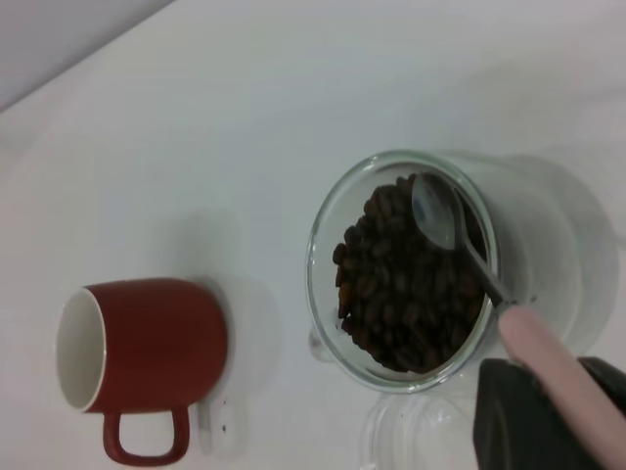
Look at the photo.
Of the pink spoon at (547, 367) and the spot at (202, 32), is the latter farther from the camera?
Yes.
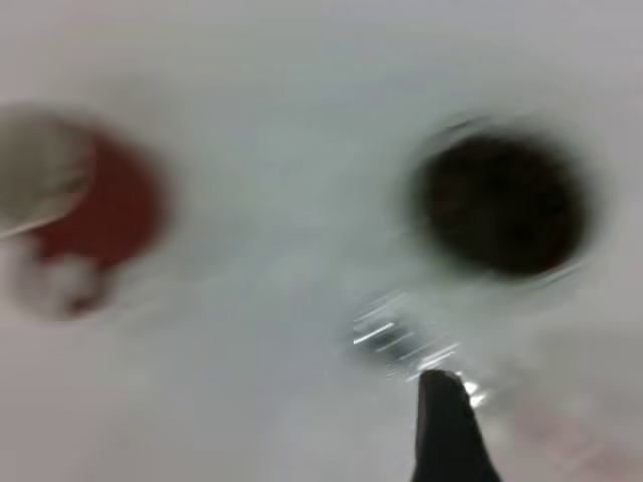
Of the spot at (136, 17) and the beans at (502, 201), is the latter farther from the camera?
No.
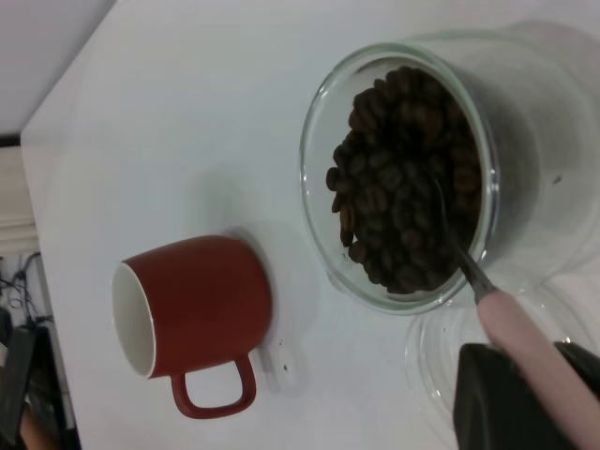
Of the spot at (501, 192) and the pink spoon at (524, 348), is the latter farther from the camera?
No.
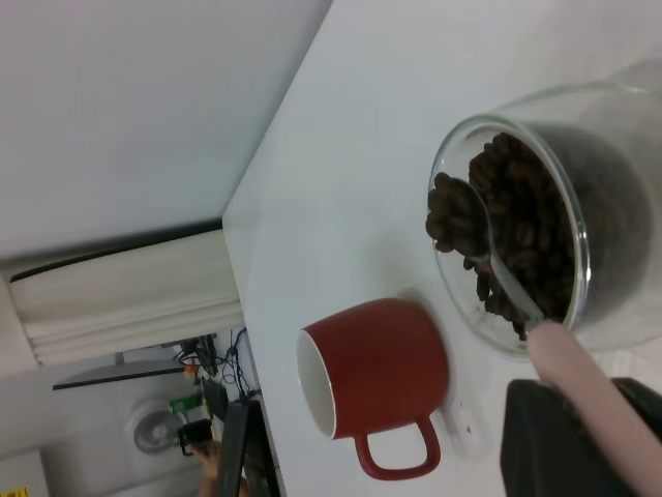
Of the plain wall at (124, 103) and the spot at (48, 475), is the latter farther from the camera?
Yes.
